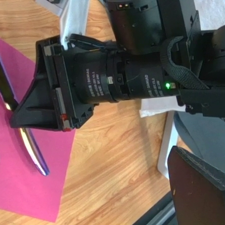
The range from the camera to the spot at pixel (154,106) is 0.601 metres.
The range from the camera to the knife at pixel (3,79) is 0.390 metres.
The range from the camera to the spot at pixel (151,176) is 0.689 metres.
The range from the camera to the spot at pixel (15,61) is 0.428 metres.
The range from the camera to the spot at pixel (38,13) is 0.472 metres.
